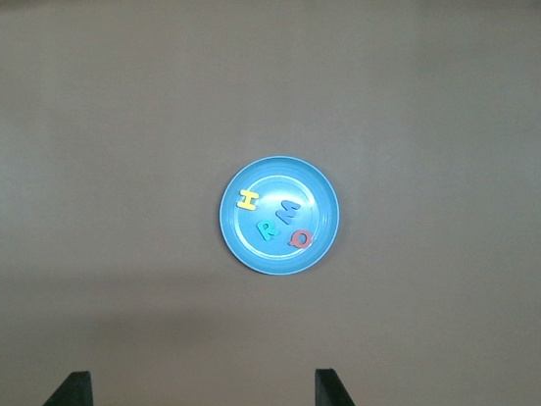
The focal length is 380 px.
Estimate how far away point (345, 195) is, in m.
0.646
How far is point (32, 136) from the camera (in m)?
0.656
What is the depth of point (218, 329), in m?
0.663
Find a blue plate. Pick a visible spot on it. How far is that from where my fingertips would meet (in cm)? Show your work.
Where the fingertips would meet: pixel (204, 375), depth ≈ 16.4 cm
Blue plate: pixel (278, 215), depth ≈ 64.5 cm
Forward = object depth - fingertip depth = 64.5 - 16.4 = 48.1 cm
Right of the fingertips ≈ 9.4 cm
Down from the fingertips ≈ -9.7 cm
Distance = √(forward² + right² + down²) = √(48.1² + 9.4² + (-9.7)²) = 50.0 cm
